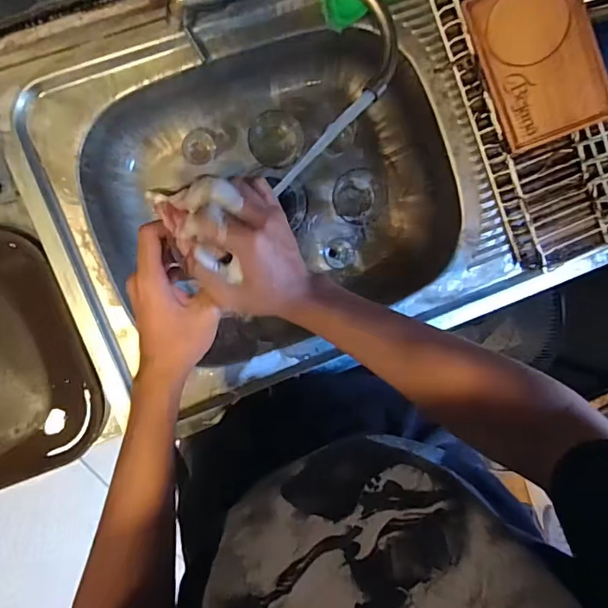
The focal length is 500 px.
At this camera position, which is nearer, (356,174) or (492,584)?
(492,584)

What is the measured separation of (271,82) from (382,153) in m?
0.198

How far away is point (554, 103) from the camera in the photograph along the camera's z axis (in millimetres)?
591

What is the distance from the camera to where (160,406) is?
43.4 cm

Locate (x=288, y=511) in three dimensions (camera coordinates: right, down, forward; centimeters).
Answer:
(-1.3, 16.7, 41.4)

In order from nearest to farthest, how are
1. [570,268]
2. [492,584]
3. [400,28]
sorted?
[492,584] → [400,28] → [570,268]

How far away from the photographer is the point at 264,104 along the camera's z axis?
73.0cm

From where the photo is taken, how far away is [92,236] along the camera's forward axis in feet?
2.035

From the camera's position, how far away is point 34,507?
1.543 metres

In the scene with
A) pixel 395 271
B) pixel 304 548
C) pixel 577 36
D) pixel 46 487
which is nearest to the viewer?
pixel 304 548

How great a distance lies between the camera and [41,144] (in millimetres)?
582

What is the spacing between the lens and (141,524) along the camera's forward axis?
409mm

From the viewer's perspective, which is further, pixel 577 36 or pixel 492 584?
pixel 577 36

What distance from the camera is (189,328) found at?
446 millimetres

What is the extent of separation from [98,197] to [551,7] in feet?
1.966

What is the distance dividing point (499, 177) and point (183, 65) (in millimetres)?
431

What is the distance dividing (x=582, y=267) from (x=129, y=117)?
25.91 inches

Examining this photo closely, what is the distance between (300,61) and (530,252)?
0.427m

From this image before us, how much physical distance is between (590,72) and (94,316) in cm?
66.0

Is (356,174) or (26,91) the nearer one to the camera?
(26,91)

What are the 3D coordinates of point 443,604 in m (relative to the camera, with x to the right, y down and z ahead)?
(0.074, 0.158, 0.274)

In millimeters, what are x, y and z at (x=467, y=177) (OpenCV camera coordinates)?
(220, -173, 661)

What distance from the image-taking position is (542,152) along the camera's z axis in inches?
26.07
